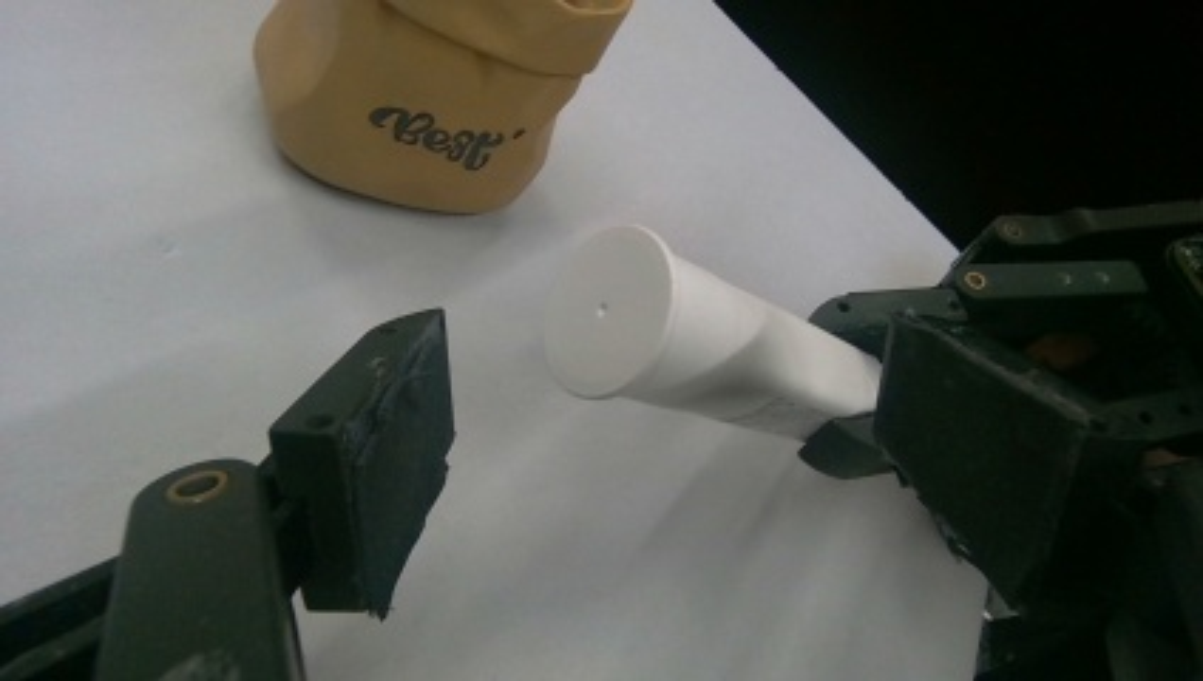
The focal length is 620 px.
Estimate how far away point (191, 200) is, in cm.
15.3
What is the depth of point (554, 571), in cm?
15.0
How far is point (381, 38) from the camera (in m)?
0.140
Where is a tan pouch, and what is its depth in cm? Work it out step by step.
Position in the image: (418, 89)
Edge pixels: (268, 106), (563, 106)
Size in pixels = 563 - 268 = 295 px
Physical size ≈ 7.7 cm
Depth = focal length × physical size / size in pixels = 620 × 7.7 / 295 = 16.2 cm
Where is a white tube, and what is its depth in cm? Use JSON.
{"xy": [665, 339], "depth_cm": 8.4}
